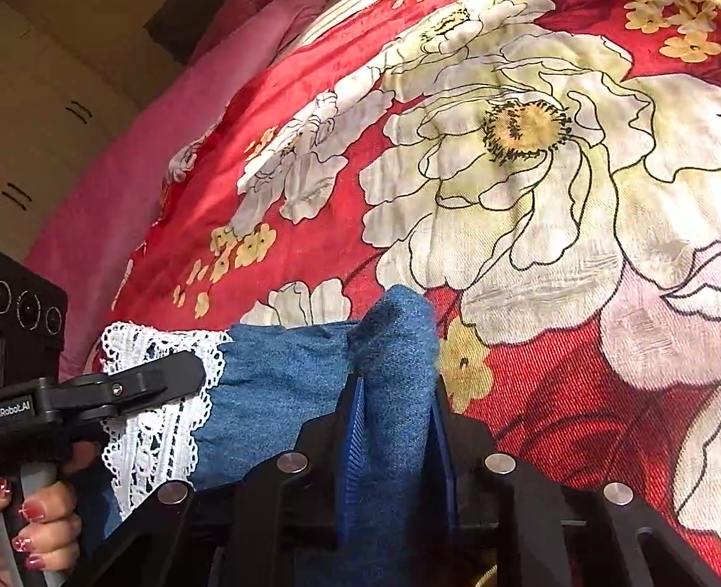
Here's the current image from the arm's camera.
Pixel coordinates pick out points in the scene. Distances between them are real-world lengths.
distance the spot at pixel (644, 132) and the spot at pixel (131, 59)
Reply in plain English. About 117.1 inches apart.
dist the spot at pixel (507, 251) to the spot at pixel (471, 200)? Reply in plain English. Somewhere around 1.3 inches.
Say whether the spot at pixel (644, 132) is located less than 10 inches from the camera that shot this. Yes.
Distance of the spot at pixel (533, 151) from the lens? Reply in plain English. The camera is 5.2 inches from the spot at pixel (533, 151).
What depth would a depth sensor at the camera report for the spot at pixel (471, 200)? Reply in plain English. Approximately 5.6 inches.
